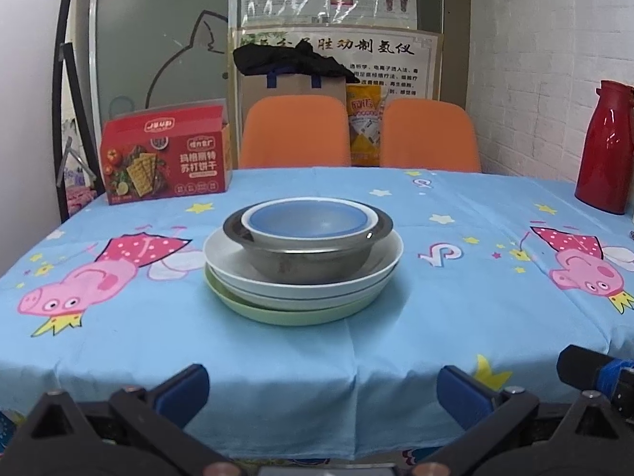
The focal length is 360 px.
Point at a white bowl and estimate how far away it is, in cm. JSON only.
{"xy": [308, 222], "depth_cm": 33.9}
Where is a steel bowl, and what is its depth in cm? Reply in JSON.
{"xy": [319, 266], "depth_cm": 25.9}
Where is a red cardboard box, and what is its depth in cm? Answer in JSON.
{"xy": [170, 151], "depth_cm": 51.9}
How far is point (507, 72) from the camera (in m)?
1.04
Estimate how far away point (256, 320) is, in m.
0.28
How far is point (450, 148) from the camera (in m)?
1.12
